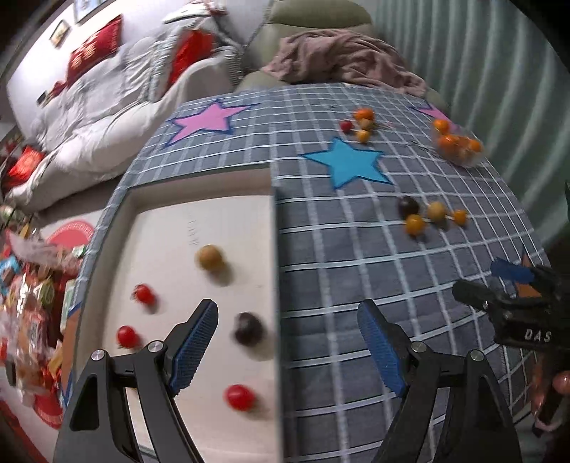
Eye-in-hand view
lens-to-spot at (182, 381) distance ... 65 mm
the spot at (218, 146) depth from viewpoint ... 333 mm
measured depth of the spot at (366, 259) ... 205 mm
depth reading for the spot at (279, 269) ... 201 mm
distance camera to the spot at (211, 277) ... 199 mm
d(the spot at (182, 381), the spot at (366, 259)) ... 186 mm
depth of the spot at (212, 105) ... 458 mm
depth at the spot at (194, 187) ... 252 mm
